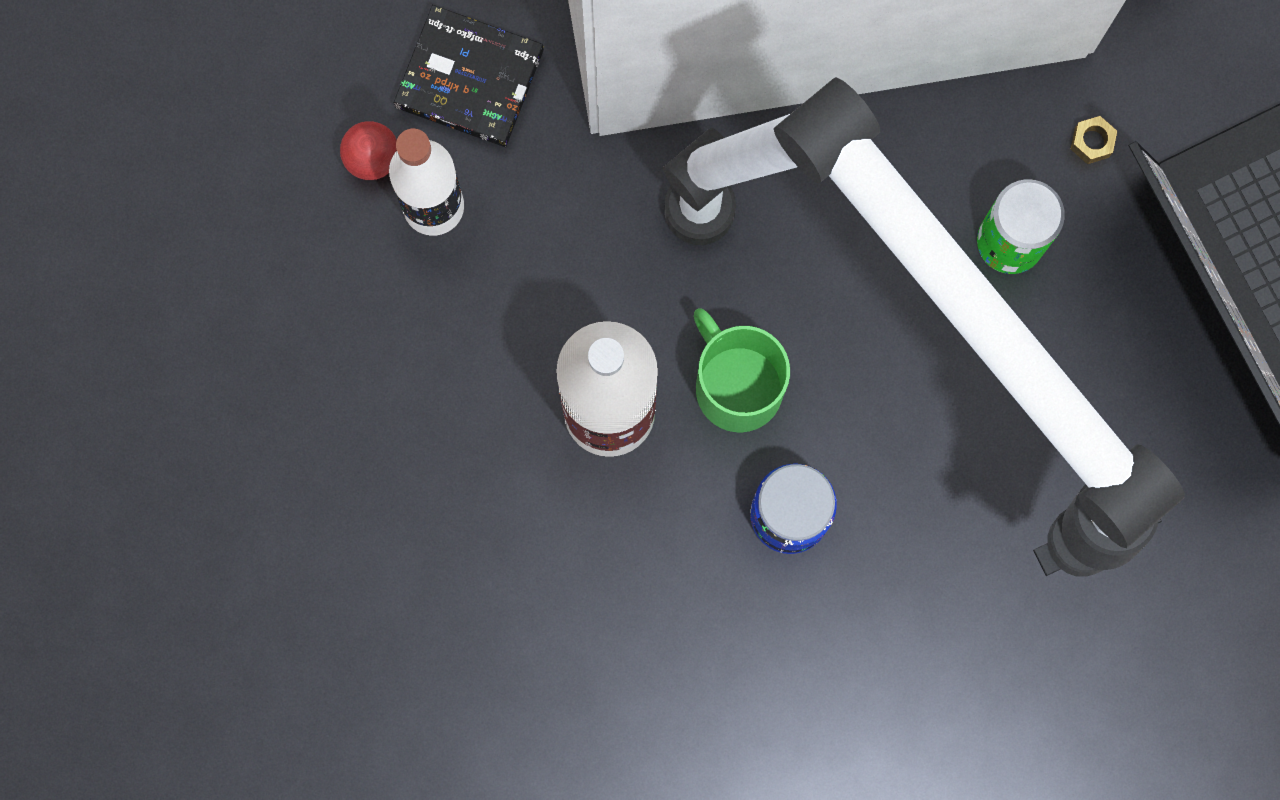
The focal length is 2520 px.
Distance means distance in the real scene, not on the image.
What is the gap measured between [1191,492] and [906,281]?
0.340m

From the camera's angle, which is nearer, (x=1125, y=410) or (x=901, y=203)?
(x=901, y=203)

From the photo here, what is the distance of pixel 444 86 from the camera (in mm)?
2453

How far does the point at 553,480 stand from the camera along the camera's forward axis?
2415 mm

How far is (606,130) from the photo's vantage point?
2.451 metres

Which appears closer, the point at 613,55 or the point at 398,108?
the point at 613,55

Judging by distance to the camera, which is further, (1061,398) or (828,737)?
(828,737)

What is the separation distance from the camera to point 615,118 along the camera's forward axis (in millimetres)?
2414

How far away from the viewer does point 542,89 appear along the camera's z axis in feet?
8.119

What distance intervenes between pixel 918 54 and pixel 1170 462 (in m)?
0.460

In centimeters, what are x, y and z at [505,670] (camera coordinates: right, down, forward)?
(-12.7, 25.6, 238.6)

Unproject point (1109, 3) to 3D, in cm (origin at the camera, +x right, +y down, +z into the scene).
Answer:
(43.0, -36.3, 230.7)

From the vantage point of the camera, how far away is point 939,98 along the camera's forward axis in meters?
2.474

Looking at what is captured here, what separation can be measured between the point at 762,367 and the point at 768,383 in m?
0.017

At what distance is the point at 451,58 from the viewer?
2457 millimetres

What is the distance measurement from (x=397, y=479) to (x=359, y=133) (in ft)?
1.094

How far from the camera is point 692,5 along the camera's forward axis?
2.105 metres
